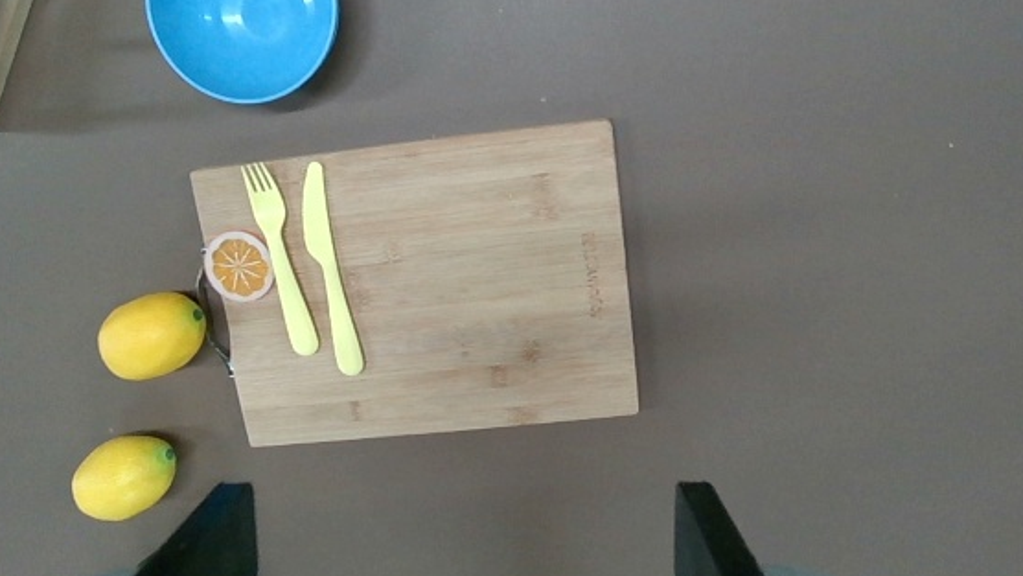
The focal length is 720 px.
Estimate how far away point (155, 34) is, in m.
0.495
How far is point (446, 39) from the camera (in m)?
0.537
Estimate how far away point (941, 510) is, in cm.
59.2
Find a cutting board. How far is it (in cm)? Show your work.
Pixel: (453, 276)
Edges: (212, 309), (625, 266)
Size in the image = √((625 - 212)² + (309 - 266)²) = 415 px
Real size ≈ 34.0 cm
Depth = focal length · real size / size in the image = 720 · 34.0 / 415 = 59.0 cm
